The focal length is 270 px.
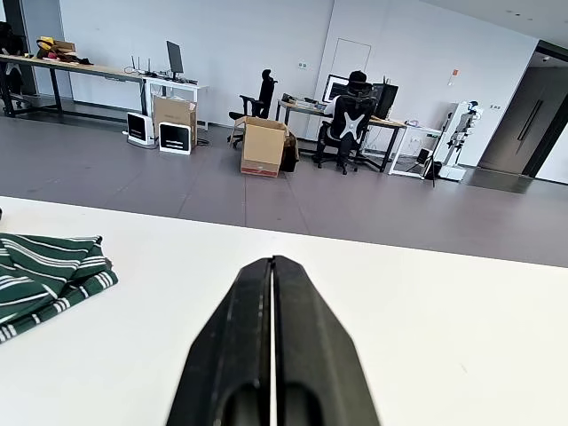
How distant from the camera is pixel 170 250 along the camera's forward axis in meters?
0.378

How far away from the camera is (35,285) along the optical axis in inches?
10.71

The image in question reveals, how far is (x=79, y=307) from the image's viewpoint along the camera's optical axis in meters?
0.269

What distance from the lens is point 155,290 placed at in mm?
307

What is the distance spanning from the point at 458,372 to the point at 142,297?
13.78 inches

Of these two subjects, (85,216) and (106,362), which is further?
(85,216)

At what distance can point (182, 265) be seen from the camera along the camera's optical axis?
35.5 centimetres

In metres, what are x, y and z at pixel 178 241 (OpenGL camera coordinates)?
(-0.154, -0.016, -0.399)

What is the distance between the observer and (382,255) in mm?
469

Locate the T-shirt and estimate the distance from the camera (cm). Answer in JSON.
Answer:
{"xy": [45, 271], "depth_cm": 28.8}

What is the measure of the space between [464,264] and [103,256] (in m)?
0.574

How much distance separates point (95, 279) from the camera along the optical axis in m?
0.294

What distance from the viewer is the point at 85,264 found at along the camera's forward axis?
0.308m

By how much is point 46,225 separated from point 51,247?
83 mm

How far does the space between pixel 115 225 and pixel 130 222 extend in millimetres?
21

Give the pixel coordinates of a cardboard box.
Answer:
(264,147)

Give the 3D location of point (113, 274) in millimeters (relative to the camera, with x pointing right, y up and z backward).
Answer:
(-193, -49, -308)
